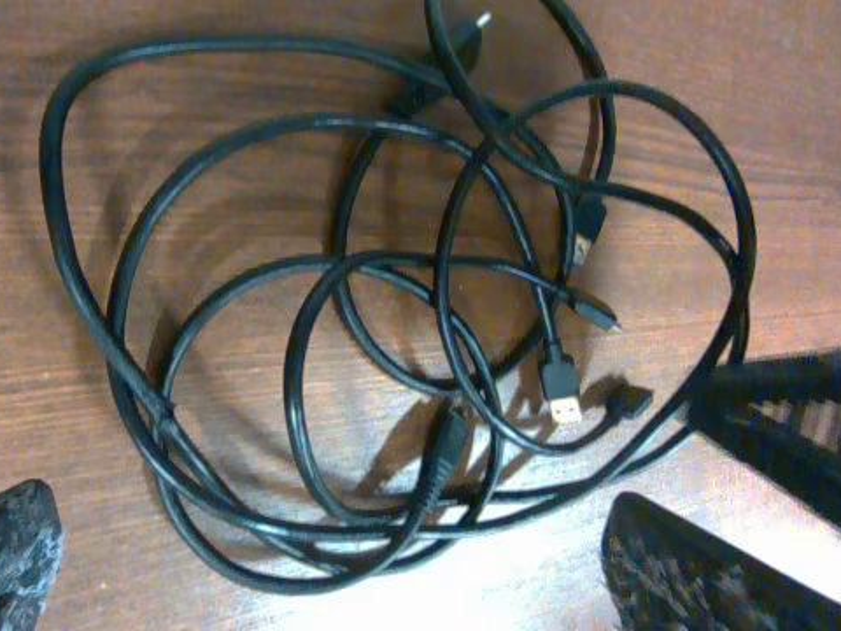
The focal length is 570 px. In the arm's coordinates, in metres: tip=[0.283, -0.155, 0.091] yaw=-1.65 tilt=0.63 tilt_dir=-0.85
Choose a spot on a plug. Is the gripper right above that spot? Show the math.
Plug: at (558, 367)
Where the gripper would land: (196, 411)
Error right in the image ≈ 0.155 m
Error up in the image ≈ 0.009 m
Image right, in the arm's axes = (cos(yaw), sin(yaw)) = (cos(-1.65), sin(-1.65)) = (-0.079, -0.997)
Image up, in the arm's axes = (-sin(yaw), cos(yaw)) = (0.997, -0.079)
Move = error right * image right + error up * image up = 0.155 * (-0.079, -0.997) + 0.009 * (0.997, -0.079) = (-0.003, -0.155) m
Target = tip + move = (0.283, -0.155) + (-0.003, -0.155) = (0.280, -0.310) m
Length of the move = sqrt((-0.003)^2 + (-0.155)^2) = 0.155 m
Lined up (within 0.02 m)? 0.155 >= 0.02, so no
